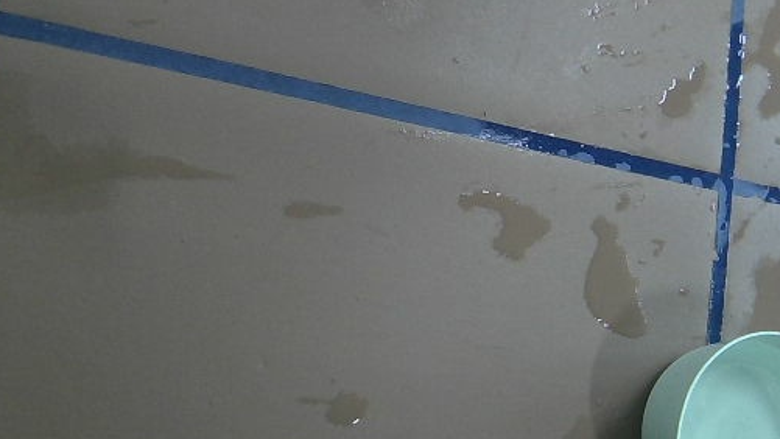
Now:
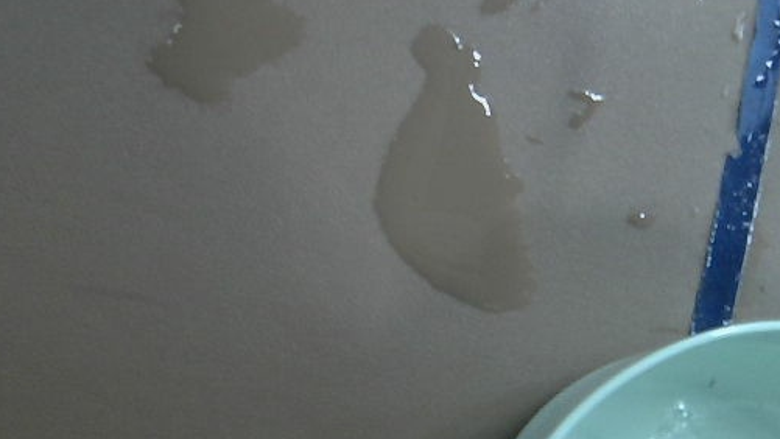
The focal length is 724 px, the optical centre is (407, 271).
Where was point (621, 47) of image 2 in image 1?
[669, 218]
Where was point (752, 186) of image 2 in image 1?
[724, 272]
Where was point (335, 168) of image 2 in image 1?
[568, 283]
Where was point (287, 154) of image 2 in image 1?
[549, 279]
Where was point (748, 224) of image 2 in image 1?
[723, 289]
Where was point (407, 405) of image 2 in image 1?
[604, 382]
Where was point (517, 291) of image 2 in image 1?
[641, 328]
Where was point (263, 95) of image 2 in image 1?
[538, 254]
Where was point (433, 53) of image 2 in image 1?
[600, 229]
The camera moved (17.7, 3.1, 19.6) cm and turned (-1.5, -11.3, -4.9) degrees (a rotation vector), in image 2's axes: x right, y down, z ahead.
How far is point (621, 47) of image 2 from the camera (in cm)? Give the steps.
In image 1: (669, 218)
Lens distortion: small
With the camera's turn undone = (669, 218) rotated by (1.5, 11.3, 4.9) degrees = (851, 224)
Shift in x = 851 - 621 = 230 px
Pixels from centre = 851 - 407 = 444 px
Depth = (focal length * move right - pixels from centre * move ahead) / shift = (724 * 17.7 - 444 * 19.6) / 230 = (12814.8 - 8702.4) / 230 = 4112.4 / 230 = 17.9 cm
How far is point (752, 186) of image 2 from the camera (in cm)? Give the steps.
In image 1: (724, 272)
Lens distortion: small
With the camera's turn undone = (724, 272) rotated by (1.5, 11.3, 4.9) degrees = (912, 289)
Shift in x = 912 - 752 = 160 px
Pixels from centre = 912 - 407 = 505 px
Depth = (focal length * move right - pixels from centre * move ahead) / shift = (724 * 17.7 - 505 * 19.6) / 160 = (12814.8 - 9898) / 160 = 2916.8 / 160 = 18.2 cm
